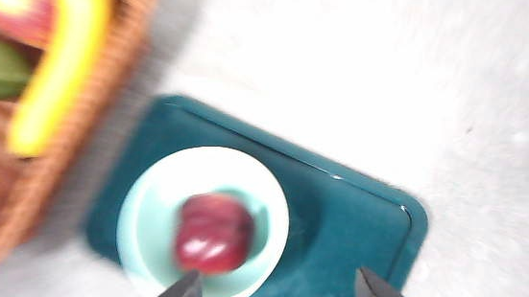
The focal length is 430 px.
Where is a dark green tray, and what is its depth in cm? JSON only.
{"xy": [352, 220], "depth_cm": 35.6}
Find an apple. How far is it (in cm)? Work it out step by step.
Position in the image: (216, 224)
Edge pixels: (208, 274), (221, 194)
Span in the image = √((221 − 208)² + (274 − 194)²) = 81 px
Actual span ≈ 6.1 cm
Depth = focal length × actual span / span in the image = 430 × 6.1 / 81 = 32.4 cm
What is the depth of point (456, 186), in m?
0.356
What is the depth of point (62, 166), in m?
0.374
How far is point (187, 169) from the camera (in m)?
0.339
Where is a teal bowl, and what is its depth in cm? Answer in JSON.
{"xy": [202, 170], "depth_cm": 34.3}
